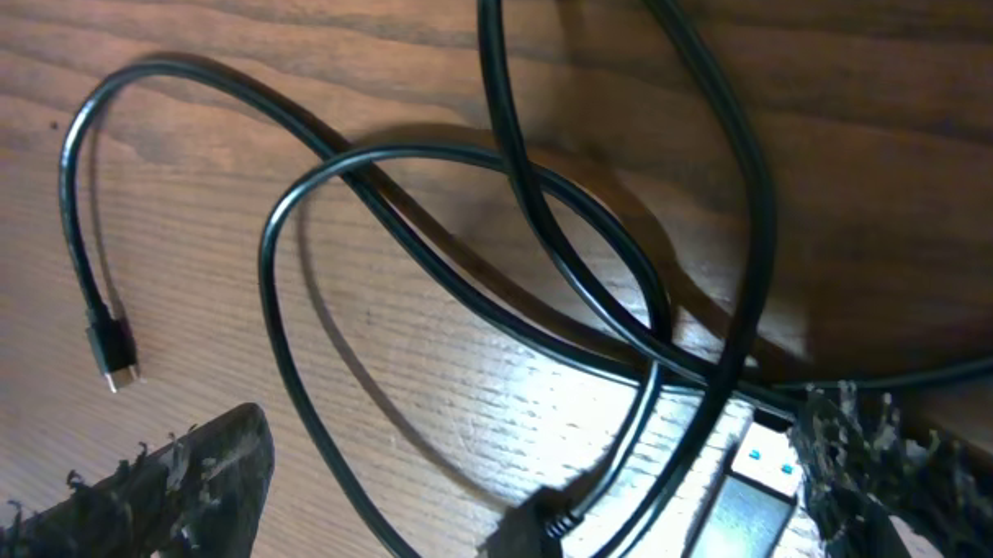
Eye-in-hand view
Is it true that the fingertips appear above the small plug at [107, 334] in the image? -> No
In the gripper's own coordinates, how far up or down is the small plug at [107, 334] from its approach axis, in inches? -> Down: 1.3 in
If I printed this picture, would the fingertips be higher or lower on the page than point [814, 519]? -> Higher
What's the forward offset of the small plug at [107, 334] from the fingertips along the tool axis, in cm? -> ~8.9 cm
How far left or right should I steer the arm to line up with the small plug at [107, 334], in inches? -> Left: 5.9 in
